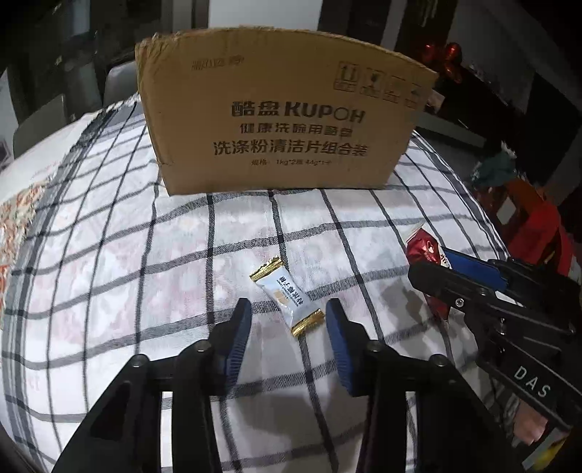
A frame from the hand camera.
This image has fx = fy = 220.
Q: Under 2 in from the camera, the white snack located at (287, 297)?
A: nope
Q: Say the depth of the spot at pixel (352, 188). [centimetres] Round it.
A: The camera is 23 cm from the spot at pixel (352, 188).
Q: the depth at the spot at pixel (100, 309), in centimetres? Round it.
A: I'd say 13 cm.
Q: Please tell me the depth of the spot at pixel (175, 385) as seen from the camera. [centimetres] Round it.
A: Looks like 5 cm.
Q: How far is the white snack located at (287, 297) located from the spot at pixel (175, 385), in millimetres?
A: Around 100 mm.
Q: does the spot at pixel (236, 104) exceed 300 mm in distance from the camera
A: nope
